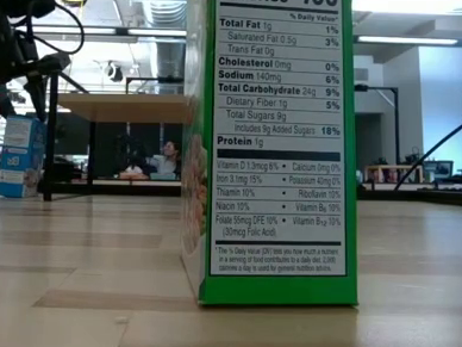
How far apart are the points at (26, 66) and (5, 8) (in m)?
0.092
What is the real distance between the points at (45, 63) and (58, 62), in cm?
1.8
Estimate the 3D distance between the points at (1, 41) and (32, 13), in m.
0.074
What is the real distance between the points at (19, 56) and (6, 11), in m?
0.071
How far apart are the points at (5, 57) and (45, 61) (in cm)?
6.0
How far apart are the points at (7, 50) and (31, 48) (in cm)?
7.5
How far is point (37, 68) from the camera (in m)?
0.549
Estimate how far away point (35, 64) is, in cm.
55.0
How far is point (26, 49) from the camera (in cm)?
60.0
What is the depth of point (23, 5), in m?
0.567
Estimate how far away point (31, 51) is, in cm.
62.4
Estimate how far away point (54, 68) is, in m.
0.548
